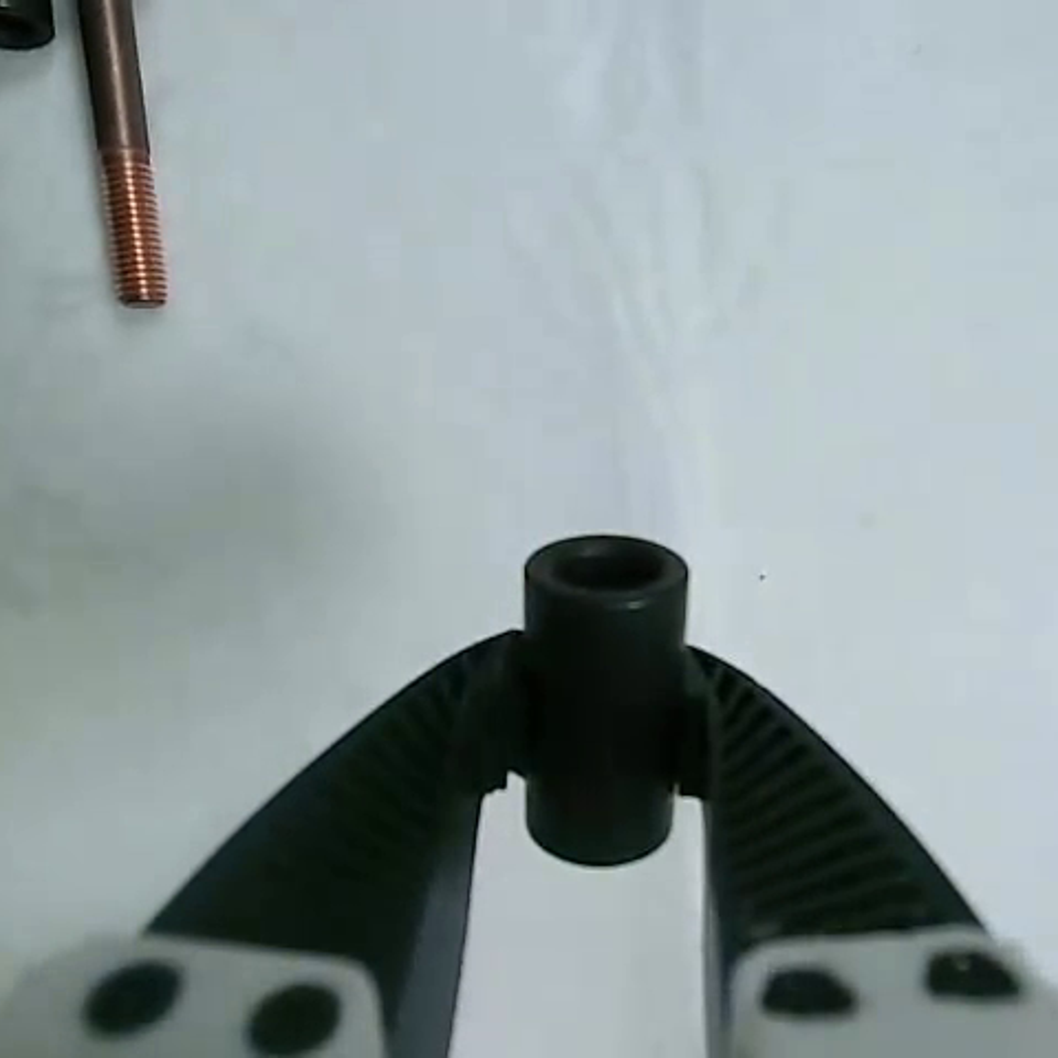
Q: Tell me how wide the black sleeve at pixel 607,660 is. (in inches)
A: 0.8 in, roughly.
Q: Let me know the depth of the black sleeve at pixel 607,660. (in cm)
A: The camera is 12.0 cm from the black sleeve at pixel 607,660.
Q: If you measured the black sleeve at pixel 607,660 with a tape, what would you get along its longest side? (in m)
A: It comes to about 0.044 m.
